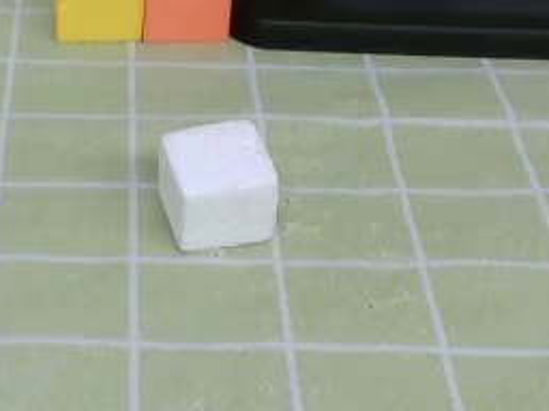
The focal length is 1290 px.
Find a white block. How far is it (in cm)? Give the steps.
Pixel: (217, 174)
Edge pixels: (209, 124), (227, 245)
Size in the image = sqrt((227 - 209)^2 + (245 - 124)^2) = 122 px
Physical size ≈ 4.1 cm
Depth = focal length * physical size / size in the image = 1290 * 4.1 / 122 = 43.4 cm
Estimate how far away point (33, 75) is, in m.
0.506
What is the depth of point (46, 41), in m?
0.526
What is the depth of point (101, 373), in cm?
38.3
